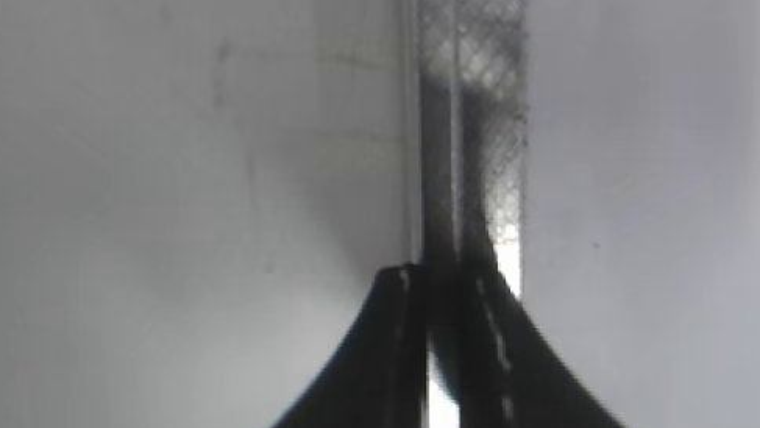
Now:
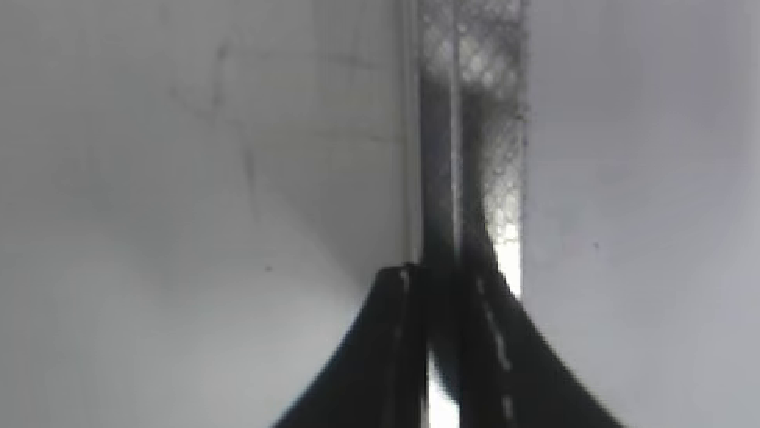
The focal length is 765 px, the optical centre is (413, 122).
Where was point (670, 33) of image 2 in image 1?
[671, 38]
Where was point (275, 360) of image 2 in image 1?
[280, 361]
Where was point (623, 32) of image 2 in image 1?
[625, 37]
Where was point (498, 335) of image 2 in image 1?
on the gripper
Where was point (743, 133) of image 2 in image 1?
[744, 137]
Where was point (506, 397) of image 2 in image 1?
on the gripper
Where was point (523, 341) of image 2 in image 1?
on the gripper
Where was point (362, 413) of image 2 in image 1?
on the gripper
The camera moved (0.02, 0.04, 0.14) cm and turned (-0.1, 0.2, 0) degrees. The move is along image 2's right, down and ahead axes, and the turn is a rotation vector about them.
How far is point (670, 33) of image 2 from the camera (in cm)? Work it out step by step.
Match in image 1: (671, 38)
Lens distortion: small
With the camera's turn undone = (671, 38) rotated by (0.1, -0.2, 0) degrees = (668, 37)
Shift in y = 37 - 33 = 4 px, too small to triangulate
Estimated depth: about 12.1 cm
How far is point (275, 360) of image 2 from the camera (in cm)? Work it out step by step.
Match in image 1: (280, 361)
Lens distortion: small
With the camera's turn undone = (280, 361) rotated by (0.1, -0.2, 0) degrees = (277, 360)
Shift in x = 277 - 275 = 2 px, too small to triangulate
Estimated depth: about 13.3 cm
